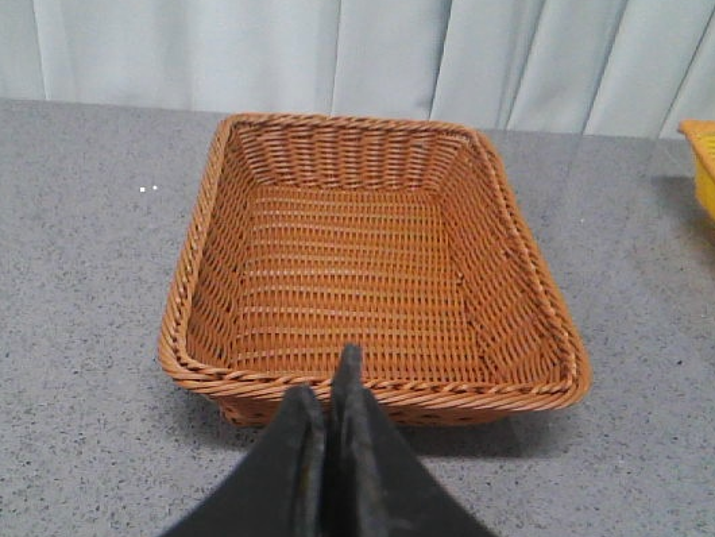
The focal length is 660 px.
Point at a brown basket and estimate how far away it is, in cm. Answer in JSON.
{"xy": [375, 234], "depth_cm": 56.6}
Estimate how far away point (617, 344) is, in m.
0.495
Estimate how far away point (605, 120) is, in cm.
78.8
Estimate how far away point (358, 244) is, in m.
0.551
